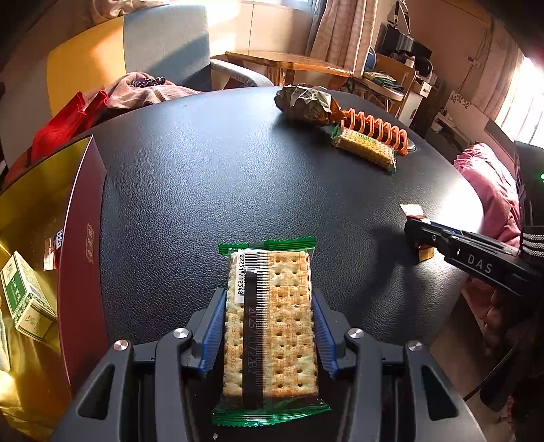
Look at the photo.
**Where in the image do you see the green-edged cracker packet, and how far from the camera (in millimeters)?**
(270, 326), 99mm

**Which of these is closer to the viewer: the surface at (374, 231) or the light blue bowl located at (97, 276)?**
Not visible.

